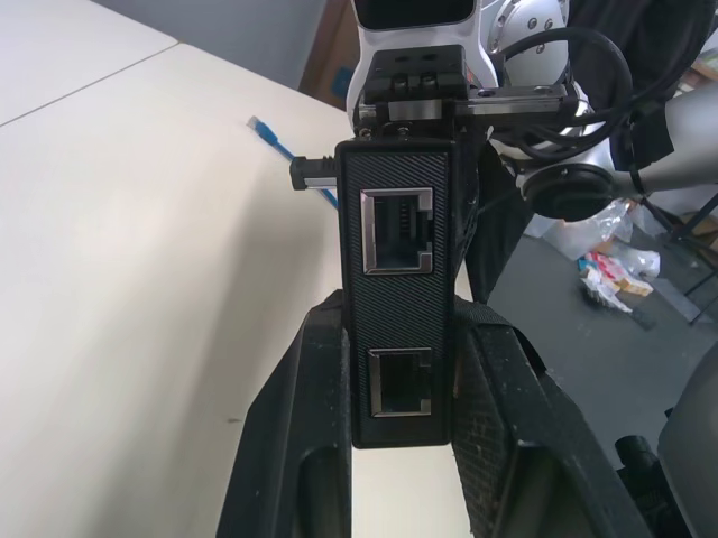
the spot at pixel (180, 386) camera depth:
22.3 cm
the spot at pixel (282, 145) vs the spot at pixel (371, 185) nearer:
The spot at pixel (371, 185)
the spot at pixel (110, 286) compared to the spot at pixel (441, 261), nearer:
The spot at pixel (441, 261)
